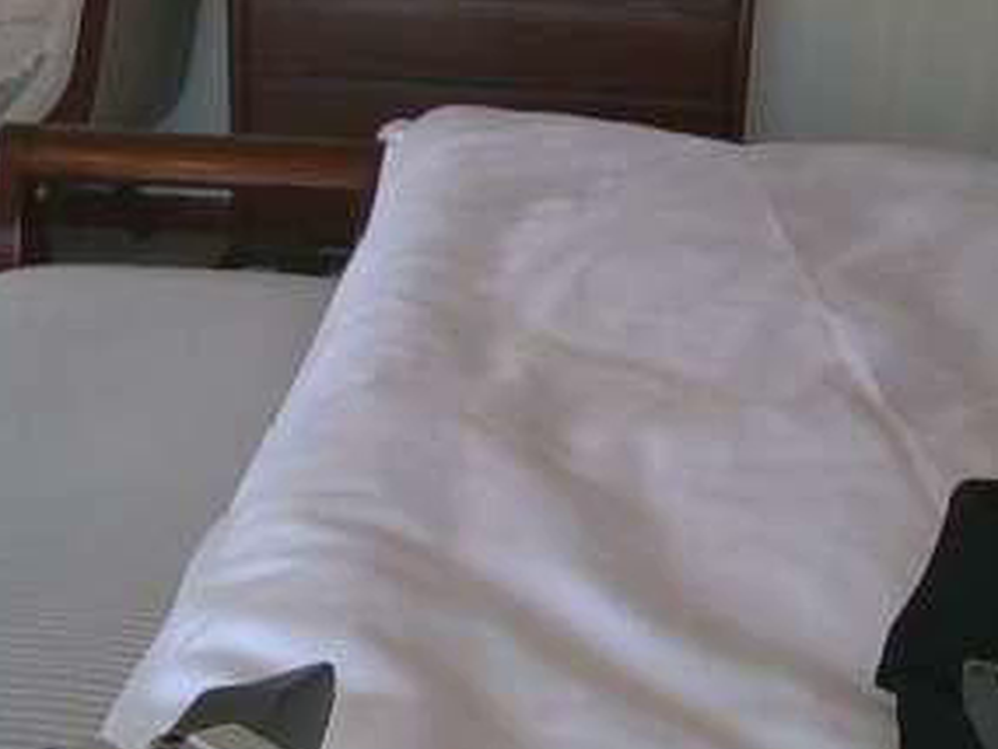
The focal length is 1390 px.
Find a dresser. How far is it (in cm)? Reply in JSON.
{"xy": [386, 5], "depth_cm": 292.1}
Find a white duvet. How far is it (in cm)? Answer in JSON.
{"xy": [635, 418], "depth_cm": 68.7}
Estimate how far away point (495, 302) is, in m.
0.91
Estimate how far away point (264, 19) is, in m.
2.92
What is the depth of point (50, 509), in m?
0.95
